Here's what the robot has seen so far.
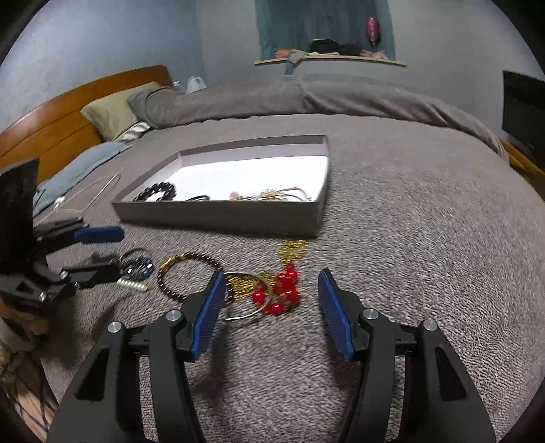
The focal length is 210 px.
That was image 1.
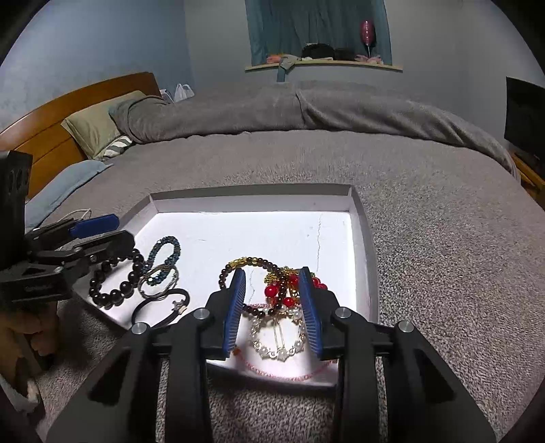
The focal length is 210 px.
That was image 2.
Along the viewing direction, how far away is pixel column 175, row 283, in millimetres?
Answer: 181
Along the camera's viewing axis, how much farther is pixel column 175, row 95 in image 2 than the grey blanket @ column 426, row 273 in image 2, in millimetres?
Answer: 1547
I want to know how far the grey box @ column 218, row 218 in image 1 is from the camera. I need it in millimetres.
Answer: 194
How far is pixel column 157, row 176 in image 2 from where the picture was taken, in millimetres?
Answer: 453
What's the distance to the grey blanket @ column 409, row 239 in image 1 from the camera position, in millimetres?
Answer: 150
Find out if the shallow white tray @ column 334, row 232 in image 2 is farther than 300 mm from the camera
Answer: no
